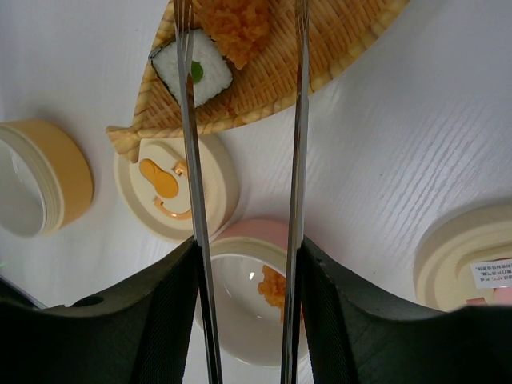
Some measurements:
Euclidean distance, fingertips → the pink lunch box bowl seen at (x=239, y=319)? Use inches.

Roughly 6.5 inches

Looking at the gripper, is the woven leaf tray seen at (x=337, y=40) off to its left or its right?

Right

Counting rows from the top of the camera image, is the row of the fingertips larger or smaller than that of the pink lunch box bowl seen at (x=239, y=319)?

Smaller

